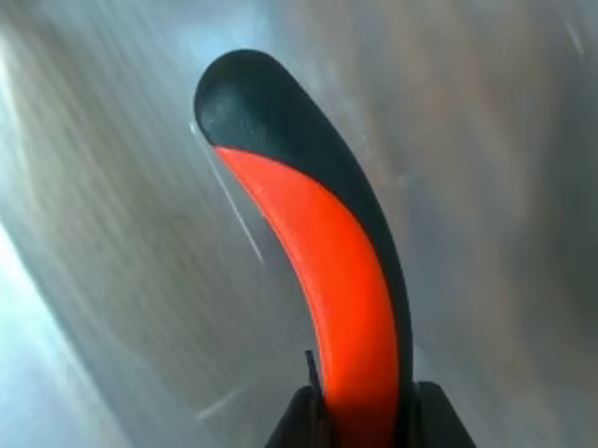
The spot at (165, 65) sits 0.169 metres from the camera.
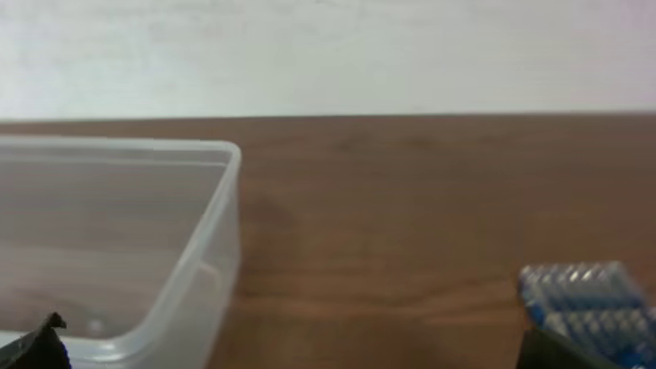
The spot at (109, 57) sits 0.560 metres from the camera.
